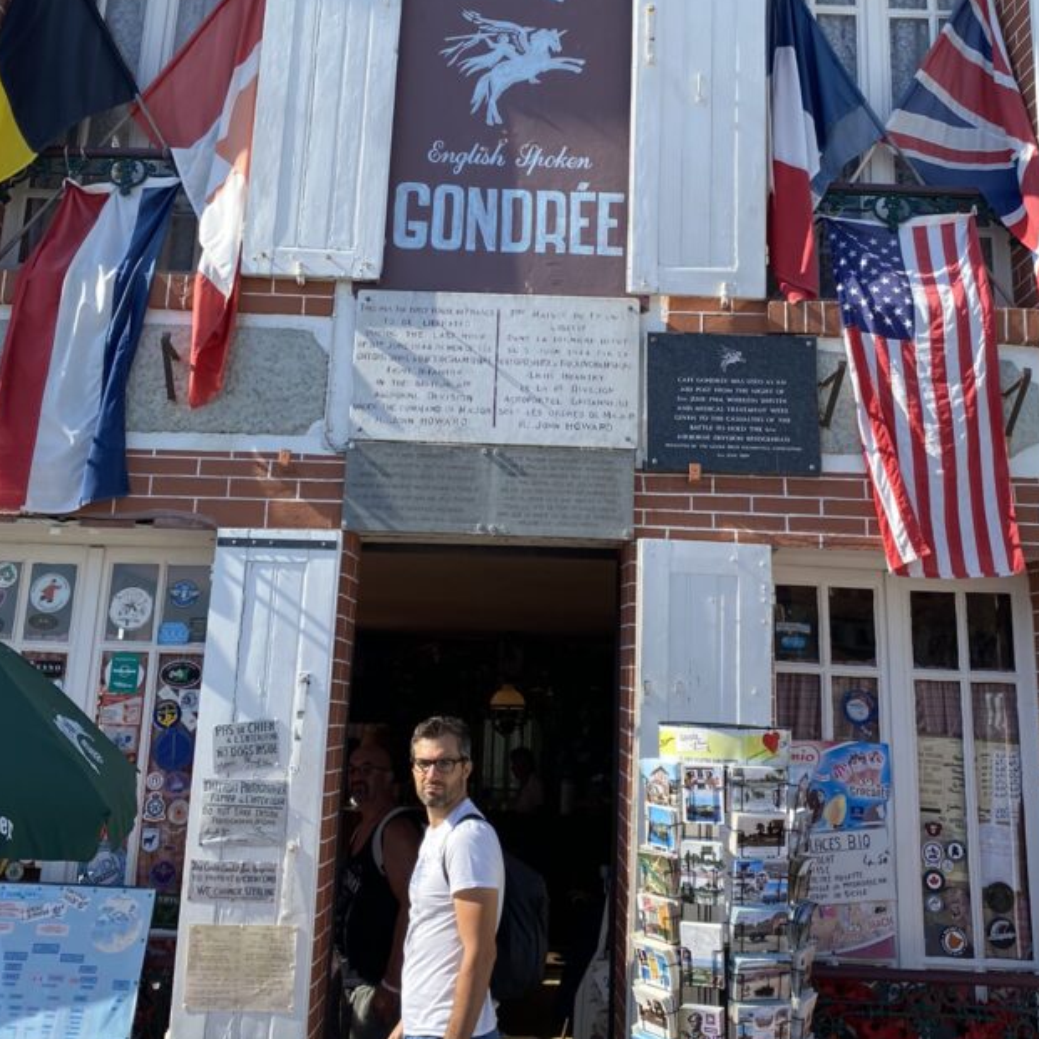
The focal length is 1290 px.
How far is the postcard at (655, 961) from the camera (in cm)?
495.3
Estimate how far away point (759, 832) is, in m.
4.883
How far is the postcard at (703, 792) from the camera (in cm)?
493.8
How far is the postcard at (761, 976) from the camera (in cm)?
479.3
